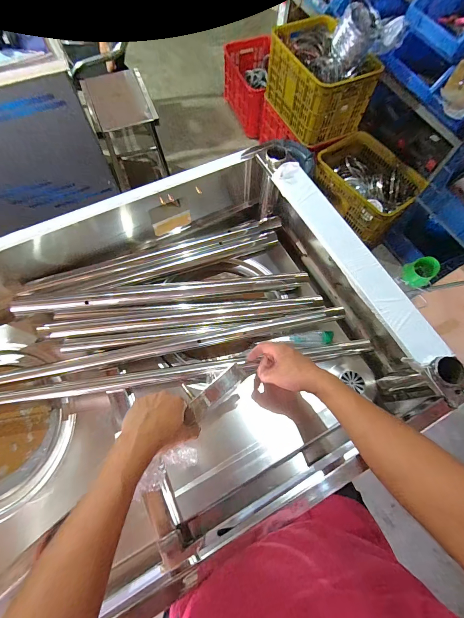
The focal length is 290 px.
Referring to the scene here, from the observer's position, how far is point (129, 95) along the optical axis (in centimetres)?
131.1

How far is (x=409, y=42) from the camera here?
124.3 centimetres

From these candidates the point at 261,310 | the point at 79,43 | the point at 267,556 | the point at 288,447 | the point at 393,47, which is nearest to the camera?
the point at 267,556

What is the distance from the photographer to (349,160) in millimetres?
1596

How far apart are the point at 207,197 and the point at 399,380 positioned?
682 mm

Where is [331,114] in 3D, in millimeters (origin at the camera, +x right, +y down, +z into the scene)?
(501, -979, 1458)

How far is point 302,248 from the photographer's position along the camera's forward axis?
774 millimetres

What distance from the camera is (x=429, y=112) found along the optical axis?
131.7cm

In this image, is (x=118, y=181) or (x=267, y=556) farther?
(x=118, y=181)

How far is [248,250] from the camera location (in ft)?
2.590

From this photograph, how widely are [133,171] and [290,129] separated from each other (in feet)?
3.073

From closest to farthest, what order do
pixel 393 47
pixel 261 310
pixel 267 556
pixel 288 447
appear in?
pixel 267 556
pixel 288 447
pixel 261 310
pixel 393 47

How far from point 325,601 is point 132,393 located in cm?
49.9

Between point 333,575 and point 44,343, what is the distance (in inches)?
26.25

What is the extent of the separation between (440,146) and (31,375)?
1.874m

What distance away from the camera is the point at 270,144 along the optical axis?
64.6 cm

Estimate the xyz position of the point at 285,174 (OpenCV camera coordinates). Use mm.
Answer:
(113, -286, 619)

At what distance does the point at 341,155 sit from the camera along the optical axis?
1617mm

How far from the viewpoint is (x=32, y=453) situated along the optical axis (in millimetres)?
601

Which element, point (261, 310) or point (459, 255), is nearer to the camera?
point (261, 310)

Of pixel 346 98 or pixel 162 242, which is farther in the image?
pixel 346 98

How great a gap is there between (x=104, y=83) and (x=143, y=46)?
1033 mm

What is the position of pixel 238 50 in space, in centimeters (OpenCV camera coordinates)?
(4.1, -169.7, 190.5)
